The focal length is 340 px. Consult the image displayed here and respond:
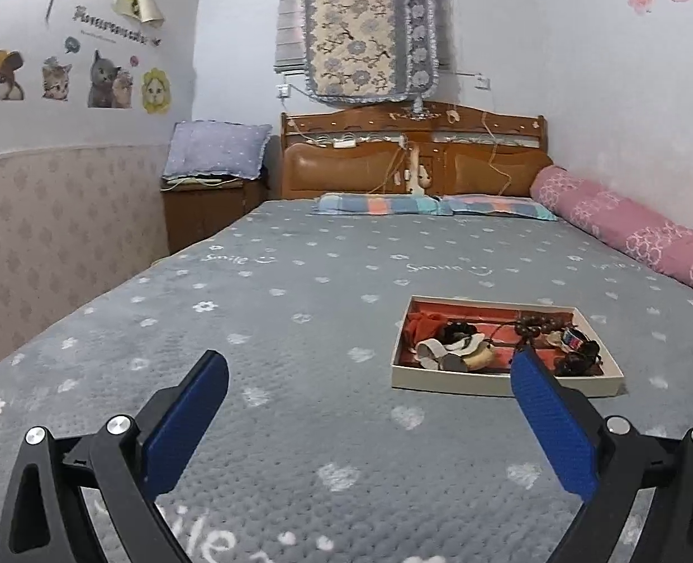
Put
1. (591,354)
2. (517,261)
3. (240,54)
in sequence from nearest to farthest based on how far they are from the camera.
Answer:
1. (591,354)
2. (517,261)
3. (240,54)

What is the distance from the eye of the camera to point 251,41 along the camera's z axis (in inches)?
76.08

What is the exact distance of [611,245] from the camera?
1.07 m

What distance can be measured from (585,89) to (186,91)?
2.58 metres

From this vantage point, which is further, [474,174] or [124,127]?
[474,174]

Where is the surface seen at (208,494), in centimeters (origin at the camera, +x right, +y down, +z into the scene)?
(-12.9, 19.7, 25.5)

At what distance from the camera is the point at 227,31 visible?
191.3cm

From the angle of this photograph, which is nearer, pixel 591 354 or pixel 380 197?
pixel 591 354

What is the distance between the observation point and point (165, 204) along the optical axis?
1.95 metres

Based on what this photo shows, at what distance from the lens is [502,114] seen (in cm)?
193.8

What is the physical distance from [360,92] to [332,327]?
5.978 ft

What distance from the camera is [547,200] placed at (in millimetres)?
1658

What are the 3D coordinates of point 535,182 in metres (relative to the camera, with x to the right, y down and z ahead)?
(1.141, -0.590, 1.807)

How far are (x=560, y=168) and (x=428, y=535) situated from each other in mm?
2066

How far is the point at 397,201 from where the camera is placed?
1.70 m

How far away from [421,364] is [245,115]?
7.262 feet

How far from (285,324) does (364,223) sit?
3.146 feet

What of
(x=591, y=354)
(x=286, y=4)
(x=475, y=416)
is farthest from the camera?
(x=286, y=4)

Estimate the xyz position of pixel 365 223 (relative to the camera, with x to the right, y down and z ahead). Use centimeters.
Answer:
(8.3, -25.2, 147.9)

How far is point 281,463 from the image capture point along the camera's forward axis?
1.016 feet

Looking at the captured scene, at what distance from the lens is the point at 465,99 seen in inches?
76.26

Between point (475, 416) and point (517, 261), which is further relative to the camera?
point (517, 261)

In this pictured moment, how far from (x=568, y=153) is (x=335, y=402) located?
207.0 cm
